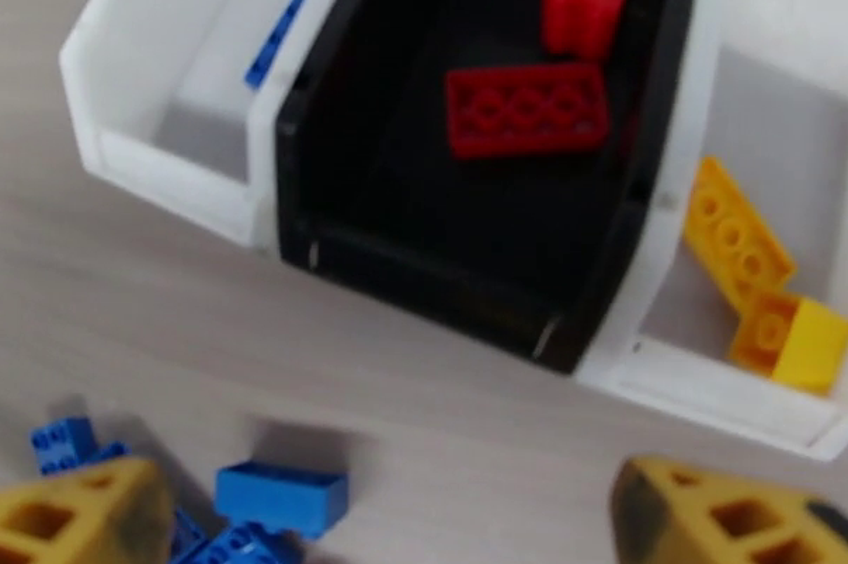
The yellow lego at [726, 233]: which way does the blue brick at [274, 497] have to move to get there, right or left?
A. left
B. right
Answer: B
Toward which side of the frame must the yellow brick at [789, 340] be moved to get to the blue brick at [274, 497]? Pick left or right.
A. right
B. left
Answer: B
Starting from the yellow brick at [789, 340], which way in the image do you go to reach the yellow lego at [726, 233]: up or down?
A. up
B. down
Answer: A
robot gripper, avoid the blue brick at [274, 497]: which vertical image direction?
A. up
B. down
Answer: A
